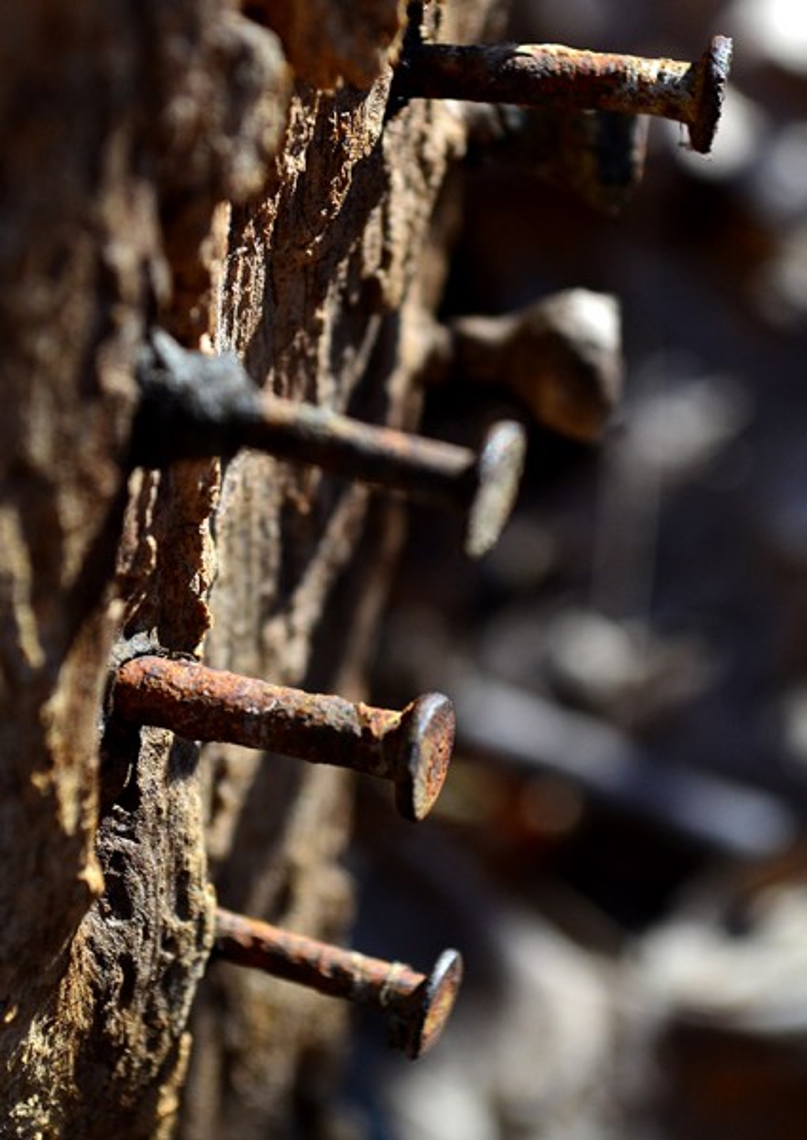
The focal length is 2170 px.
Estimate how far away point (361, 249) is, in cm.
18.6
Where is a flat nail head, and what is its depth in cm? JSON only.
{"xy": [494, 485], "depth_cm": 14.8}
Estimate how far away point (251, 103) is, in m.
0.130
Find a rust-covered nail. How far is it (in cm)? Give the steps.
Location: (318, 437)
Opposite edges: (143, 392), (515, 491)
Span in the image = sqrt((515 - 143)^2 + (491 - 392)^2) = 385 px
Actual span ≈ 2.5 cm
Depth = focal length * actual span / span in the image = 2170 * 2.5 / 385 = 14.1 cm
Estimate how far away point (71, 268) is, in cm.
12.5
